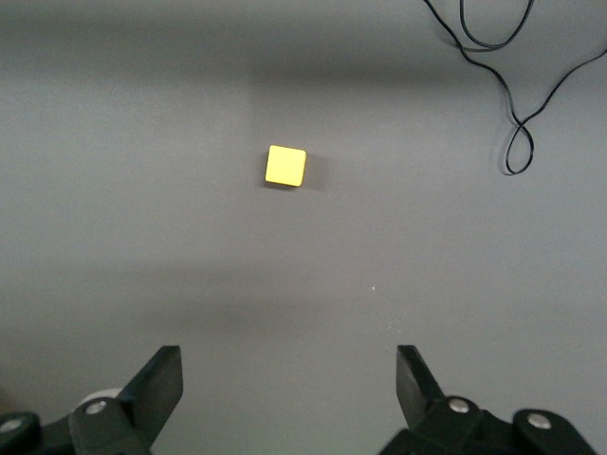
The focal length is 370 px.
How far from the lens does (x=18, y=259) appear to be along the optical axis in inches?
23.60

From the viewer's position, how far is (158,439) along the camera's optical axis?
2.117ft

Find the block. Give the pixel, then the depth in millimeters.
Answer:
(285,165), 514 millimeters

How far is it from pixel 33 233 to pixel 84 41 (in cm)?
31.4

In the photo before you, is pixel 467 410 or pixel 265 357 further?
pixel 265 357

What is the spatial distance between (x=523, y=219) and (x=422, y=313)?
8.40 inches

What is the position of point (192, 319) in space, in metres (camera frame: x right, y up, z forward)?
(-0.189, -0.151, 0.607)

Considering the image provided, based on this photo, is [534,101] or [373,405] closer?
[534,101]

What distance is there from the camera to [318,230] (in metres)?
0.58

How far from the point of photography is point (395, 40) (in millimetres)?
530

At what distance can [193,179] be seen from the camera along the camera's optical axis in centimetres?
57.0

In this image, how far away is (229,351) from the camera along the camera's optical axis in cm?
61.4

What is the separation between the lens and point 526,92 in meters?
0.53

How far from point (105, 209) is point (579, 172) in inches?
28.94

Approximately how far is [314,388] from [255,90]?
1.612ft

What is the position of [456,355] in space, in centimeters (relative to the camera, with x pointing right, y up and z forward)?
(24.9, -21.0, 60.4)

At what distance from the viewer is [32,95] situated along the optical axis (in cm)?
55.8

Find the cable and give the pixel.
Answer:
[521, 124]

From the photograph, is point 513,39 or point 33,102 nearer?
point 513,39
